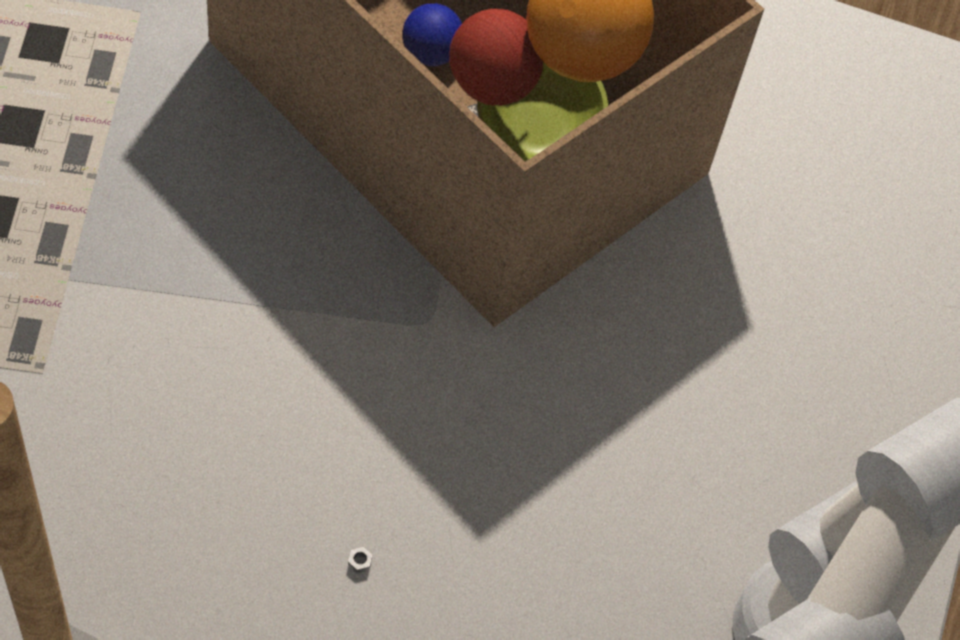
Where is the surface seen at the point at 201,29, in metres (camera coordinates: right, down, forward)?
(-0.195, -0.204, 1.288)

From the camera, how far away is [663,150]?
1.170 metres

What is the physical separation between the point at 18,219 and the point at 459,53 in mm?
306

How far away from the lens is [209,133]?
4.072ft

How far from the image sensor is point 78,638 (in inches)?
40.57

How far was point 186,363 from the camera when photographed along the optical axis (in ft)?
3.762

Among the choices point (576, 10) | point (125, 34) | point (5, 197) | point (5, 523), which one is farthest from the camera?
point (125, 34)

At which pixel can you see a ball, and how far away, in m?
(430, 33), 1.252 m

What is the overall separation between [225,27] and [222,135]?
2.93 inches

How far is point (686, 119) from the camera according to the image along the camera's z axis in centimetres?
116.0

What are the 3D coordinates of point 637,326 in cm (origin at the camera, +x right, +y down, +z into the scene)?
(10.2, 0.4, 119.3)

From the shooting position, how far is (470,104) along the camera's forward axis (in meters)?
1.272

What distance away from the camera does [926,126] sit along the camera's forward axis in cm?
130.5

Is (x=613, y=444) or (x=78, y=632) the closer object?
(x=78, y=632)

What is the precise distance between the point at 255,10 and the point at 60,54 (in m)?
0.159

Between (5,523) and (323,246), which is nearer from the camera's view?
(5,523)

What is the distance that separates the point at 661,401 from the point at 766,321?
0.319 ft

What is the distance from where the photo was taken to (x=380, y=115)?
114.0 centimetres
